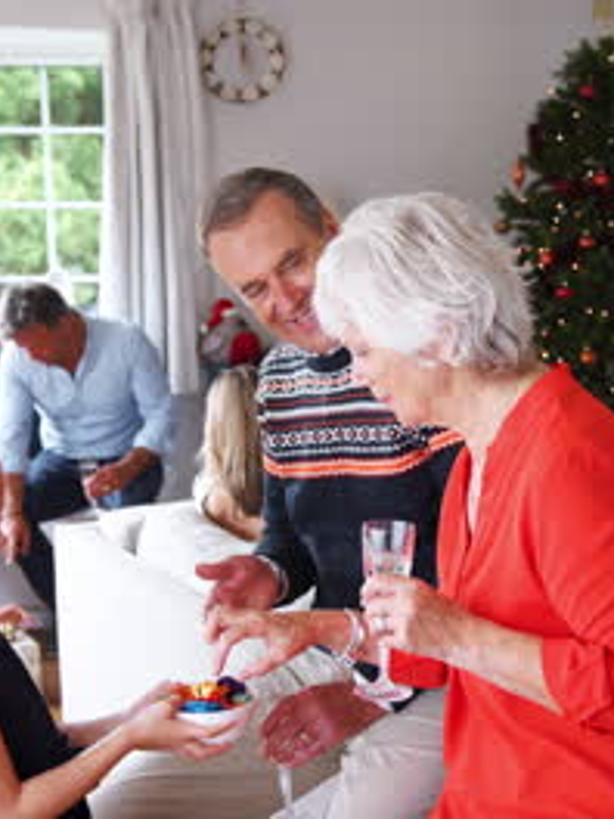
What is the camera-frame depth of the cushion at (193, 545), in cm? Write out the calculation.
Opposite edges: (135, 554), (254, 542)
Actual size across the line of sight ≈ 31.5 cm
Size in pixels = √((254 - 135)² + (554 - 542)²) = 120 px
Focal length ≈ 1340 px
Depth = focal length · actual size / size in pixels = 1340 · 31.5 / 120 = 351.8 cm
